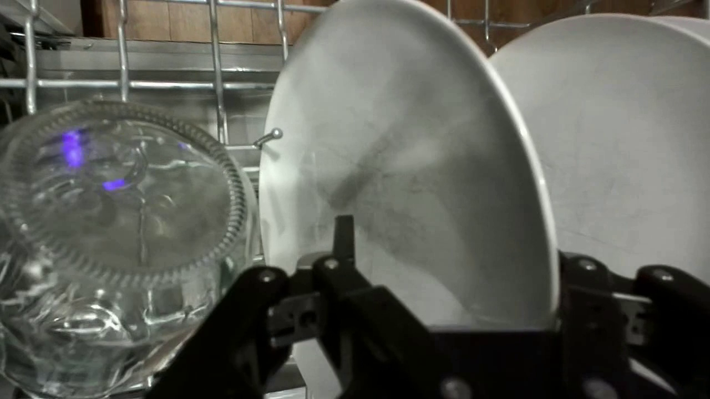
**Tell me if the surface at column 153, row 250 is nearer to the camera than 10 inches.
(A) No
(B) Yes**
B

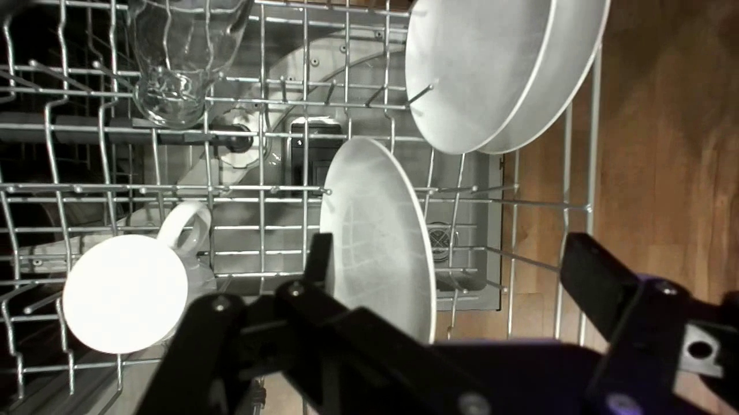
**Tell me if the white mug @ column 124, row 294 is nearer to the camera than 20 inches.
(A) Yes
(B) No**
A

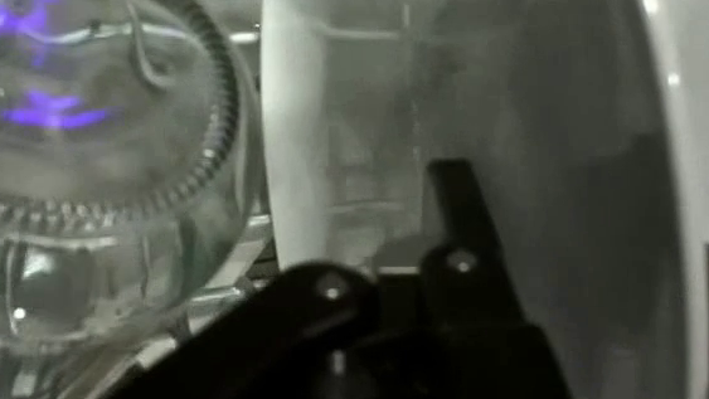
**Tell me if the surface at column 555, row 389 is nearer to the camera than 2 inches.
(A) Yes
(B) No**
B

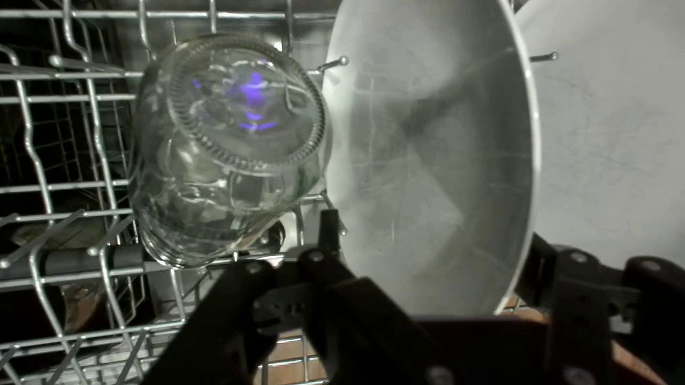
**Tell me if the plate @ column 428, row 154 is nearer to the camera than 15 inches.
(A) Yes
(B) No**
A

